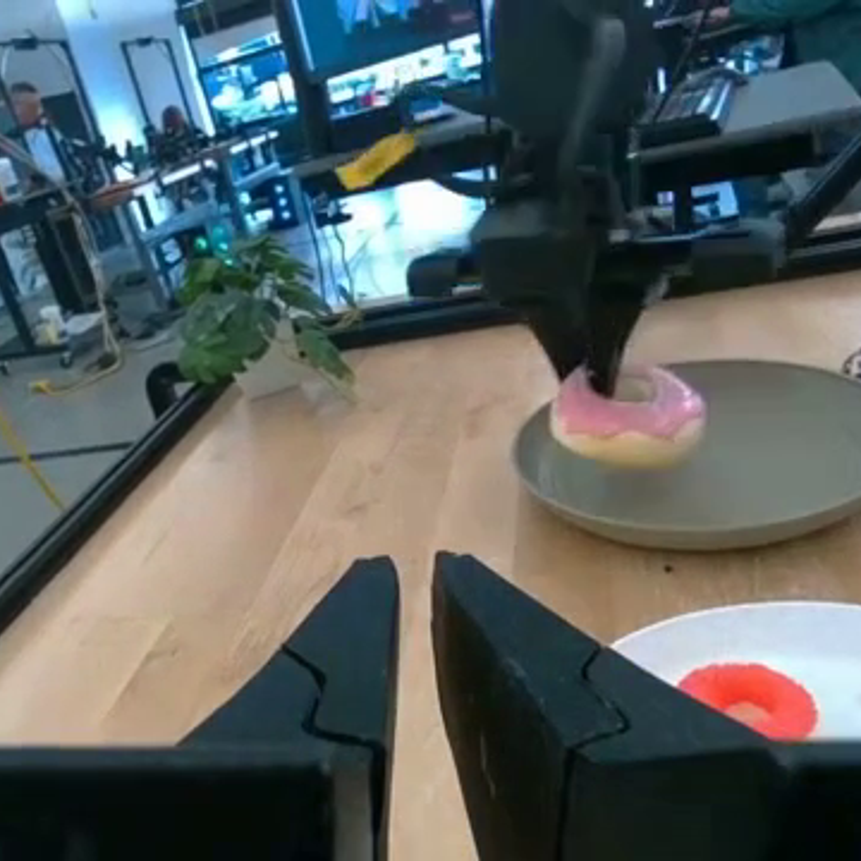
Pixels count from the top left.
Need to know how long the tiny cream donut at pixel column 639, row 429 is before moving on. Use centimeters. -> 7.9
To pick up the tiny cream donut at pixel column 639, row 429, how wide is it across, in centimeters? -> 5.2
From where the camera stands, is the grey plate or the tiny red donut at pixel column 728, row 685 closer? -> tiny red donut
I'd like the distance from the camera to the tiny cream donut at pixel column 639, row 429. Use centimeters. -> 41.1
The tiny red donut at pixel column 728, row 685 and the grey plate at pixel column 809, row 441: distance, in centimeters? -> 21.3
